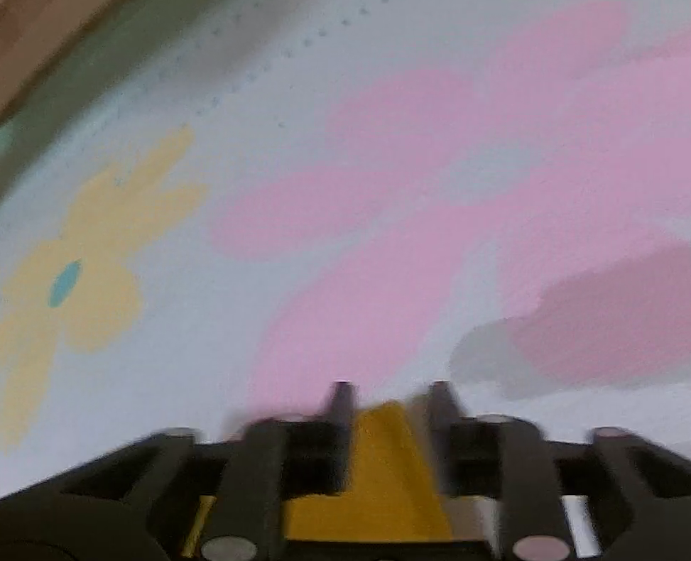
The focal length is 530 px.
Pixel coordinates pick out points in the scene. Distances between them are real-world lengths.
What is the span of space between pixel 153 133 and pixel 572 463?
45.1 cm

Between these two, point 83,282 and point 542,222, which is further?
point 83,282

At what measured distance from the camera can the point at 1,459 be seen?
34.4cm

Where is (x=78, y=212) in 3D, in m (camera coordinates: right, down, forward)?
(-0.256, -0.064, 0.458)

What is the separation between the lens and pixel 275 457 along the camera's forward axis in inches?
3.31

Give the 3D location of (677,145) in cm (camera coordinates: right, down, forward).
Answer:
(13.1, -5.4, 17.6)

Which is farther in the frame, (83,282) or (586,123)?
(83,282)

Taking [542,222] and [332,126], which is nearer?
[542,222]

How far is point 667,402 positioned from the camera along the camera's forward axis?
5.45 inches

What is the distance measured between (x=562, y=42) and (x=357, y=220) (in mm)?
141

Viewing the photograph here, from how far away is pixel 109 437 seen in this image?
277 mm

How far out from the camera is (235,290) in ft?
0.90

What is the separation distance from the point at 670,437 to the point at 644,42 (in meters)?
0.19

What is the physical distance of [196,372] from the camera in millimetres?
263

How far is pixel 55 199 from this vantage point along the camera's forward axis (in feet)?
1.69

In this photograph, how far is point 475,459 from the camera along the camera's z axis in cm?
9.5

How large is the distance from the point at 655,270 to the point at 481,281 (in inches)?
2.61

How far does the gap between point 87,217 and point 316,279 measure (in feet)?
0.99

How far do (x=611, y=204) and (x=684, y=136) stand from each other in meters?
0.05

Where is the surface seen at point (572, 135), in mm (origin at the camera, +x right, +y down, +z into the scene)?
(96, -63, 207)

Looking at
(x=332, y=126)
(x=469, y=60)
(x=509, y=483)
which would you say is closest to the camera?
(x=509, y=483)

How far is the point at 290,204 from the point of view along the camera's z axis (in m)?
0.28

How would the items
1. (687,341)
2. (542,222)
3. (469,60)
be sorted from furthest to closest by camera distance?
(469,60) > (542,222) > (687,341)
